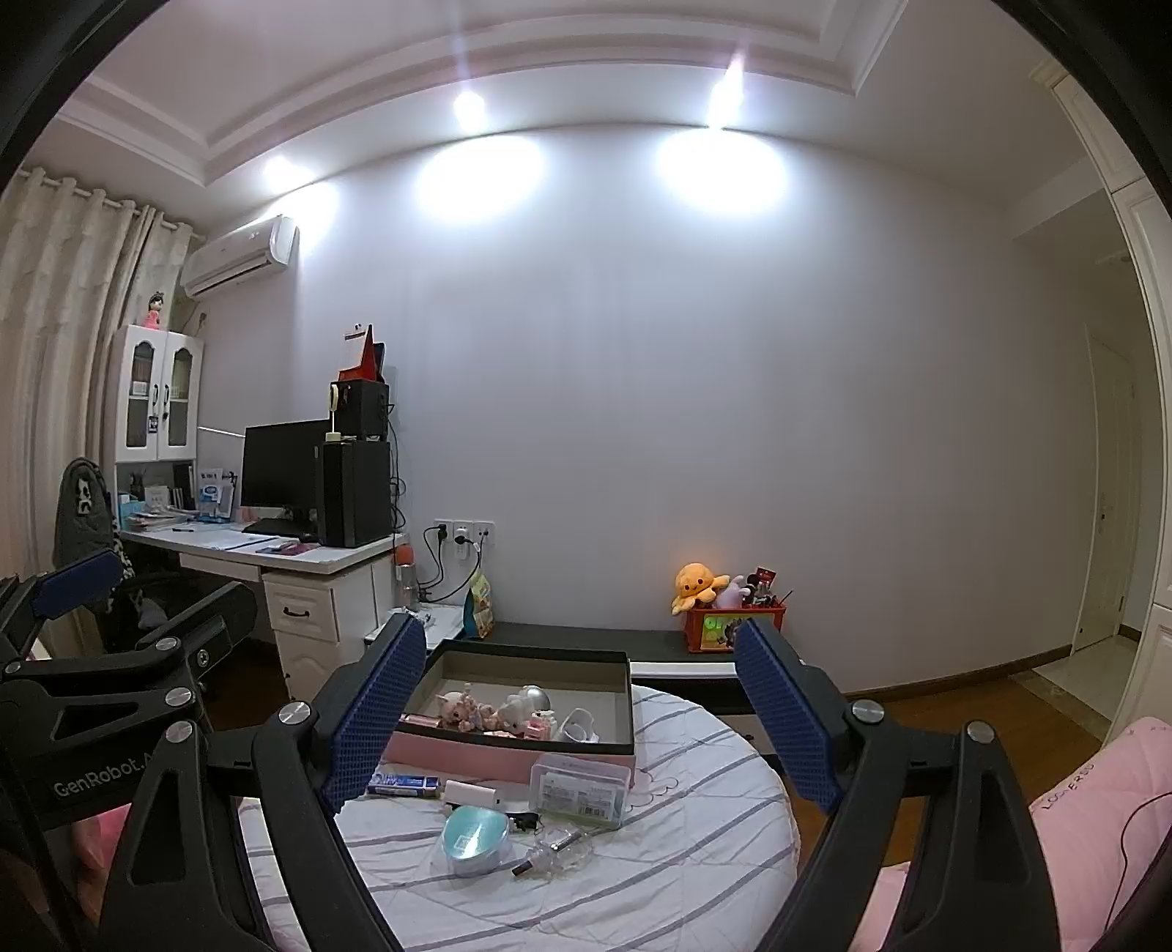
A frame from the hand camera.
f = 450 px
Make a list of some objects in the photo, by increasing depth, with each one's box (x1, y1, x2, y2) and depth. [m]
teal plastic container: [442, 806, 508, 876]; 0.274 m
clear plastic box: [530, 754, 631, 828]; 0.332 m
blue toothpaste box: [367, 771, 440, 798]; 0.347 m
white cup: [556, 708, 597, 743]; 0.437 m
pink cardboard box: [383, 641, 635, 784]; 0.595 m
white desk: [120, 523, 407, 701]; 1.157 m
black computer tower: [316, 440, 393, 548]; 1.363 m
pink plush toy: [712, 575, 752, 610]; 1.369 m
orange octopus plush: [672, 563, 730, 615]; 1.407 m
black monitor: [240, 420, 329, 538]; 1.540 m

